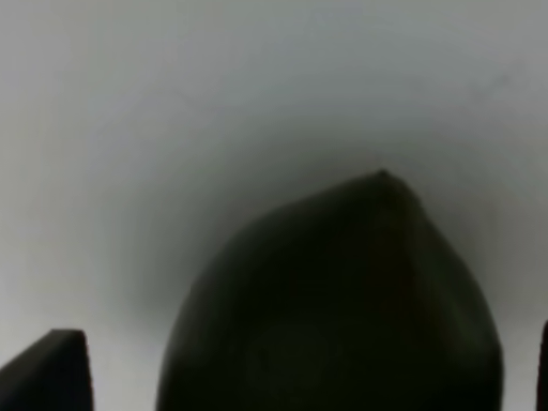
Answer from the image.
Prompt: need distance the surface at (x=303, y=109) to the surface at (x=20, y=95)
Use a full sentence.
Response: In the real scene, the surface at (x=303, y=109) and the surface at (x=20, y=95) are separated by 5.9 cm, point to point.

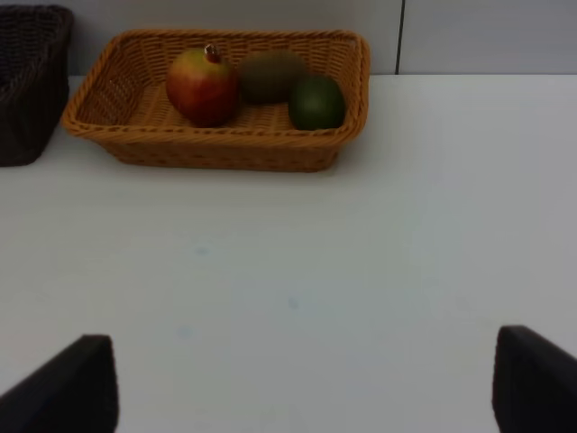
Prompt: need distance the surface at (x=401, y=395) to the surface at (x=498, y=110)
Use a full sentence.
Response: In the real scene, the surface at (x=401, y=395) and the surface at (x=498, y=110) are separated by 37.2 cm, point to point.

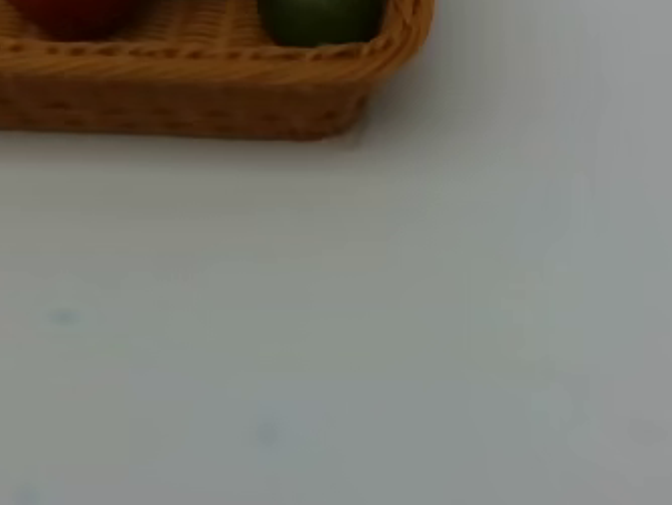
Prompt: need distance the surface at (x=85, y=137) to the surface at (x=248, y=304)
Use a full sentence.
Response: In the real scene, the surface at (x=85, y=137) and the surface at (x=248, y=304) are separated by 13.4 cm, point to point.

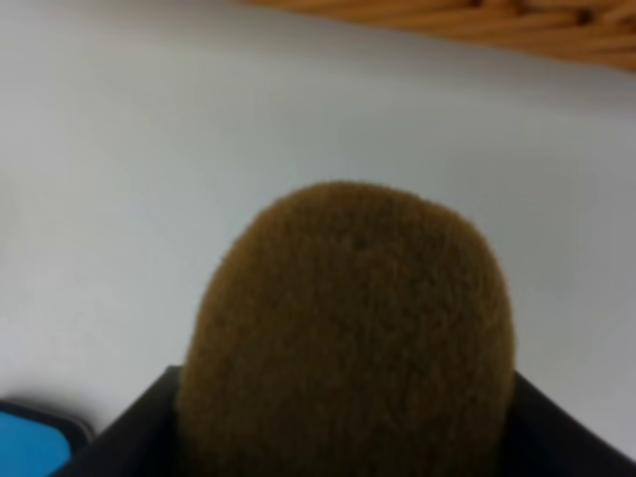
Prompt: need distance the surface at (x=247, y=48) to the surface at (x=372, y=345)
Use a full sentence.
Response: In the real scene, the surface at (x=247, y=48) and the surface at (x=372, y=345) are separated by 17.6 cm, point to point.

